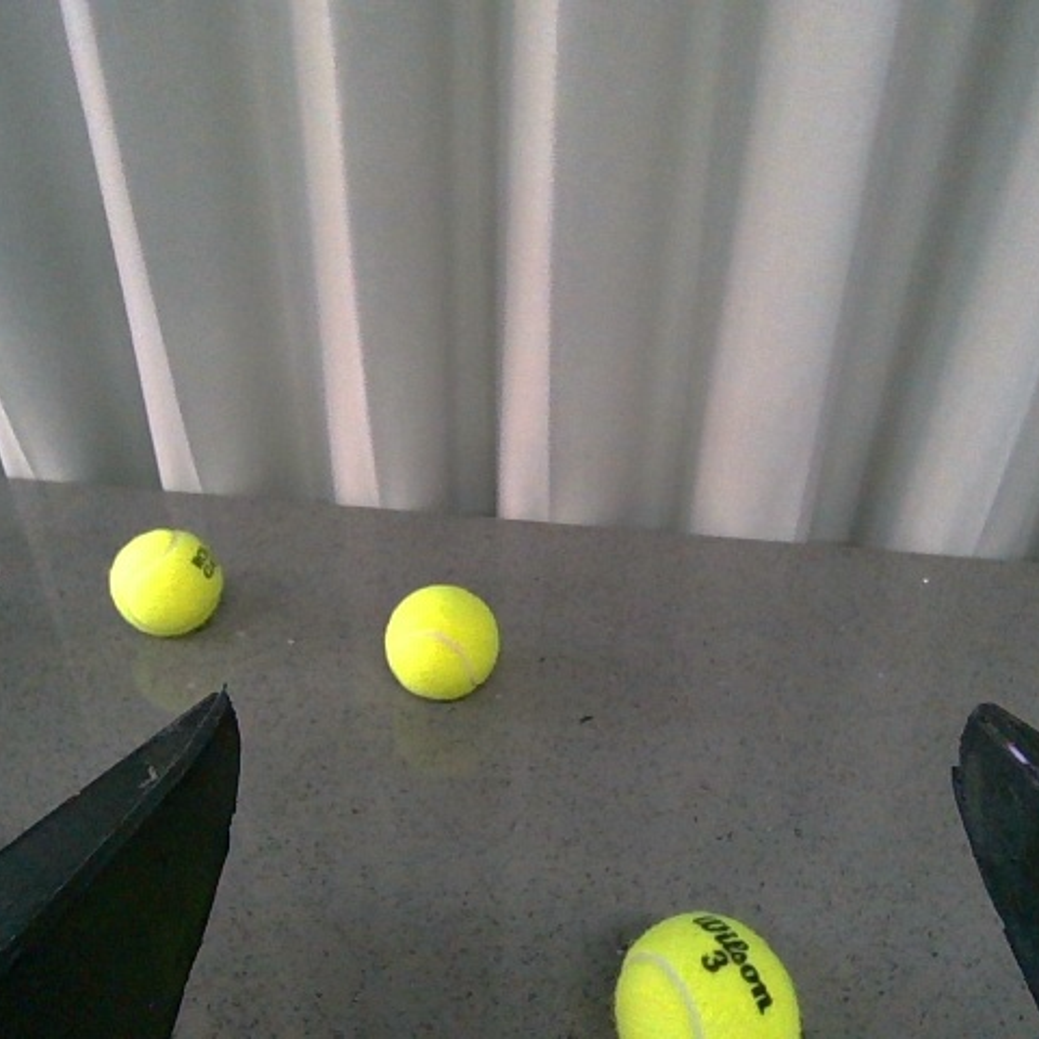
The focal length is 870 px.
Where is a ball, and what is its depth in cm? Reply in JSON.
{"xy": [708, 979], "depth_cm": 30.0}
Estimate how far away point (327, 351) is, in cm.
66.8
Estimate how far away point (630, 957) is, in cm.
32.7
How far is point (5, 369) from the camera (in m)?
0.684
